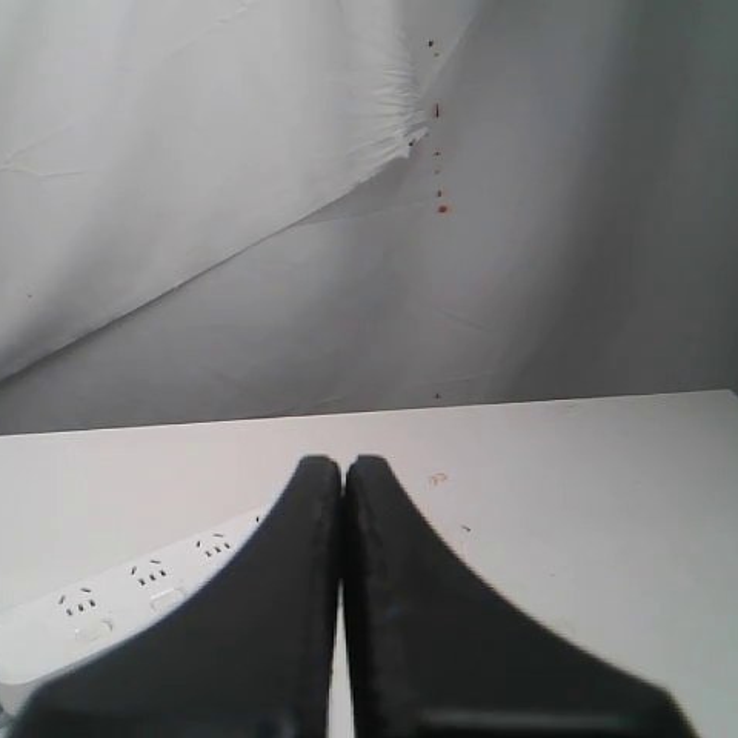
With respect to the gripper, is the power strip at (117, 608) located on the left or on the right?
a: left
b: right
a: left
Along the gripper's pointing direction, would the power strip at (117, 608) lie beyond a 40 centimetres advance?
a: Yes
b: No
b: No
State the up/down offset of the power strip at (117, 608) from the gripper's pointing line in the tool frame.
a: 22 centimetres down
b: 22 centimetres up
a: 22 centimetres down
